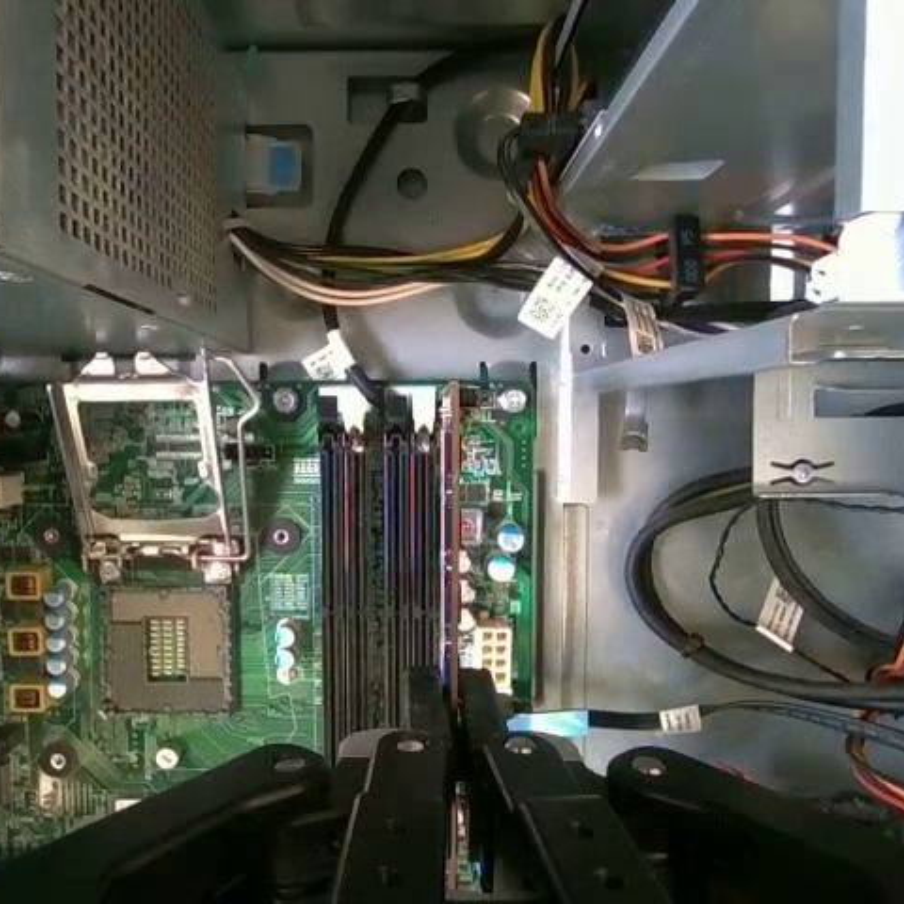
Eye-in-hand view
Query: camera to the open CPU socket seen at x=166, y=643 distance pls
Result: 9.4 inches
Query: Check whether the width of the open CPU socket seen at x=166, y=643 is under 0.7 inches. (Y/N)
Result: N
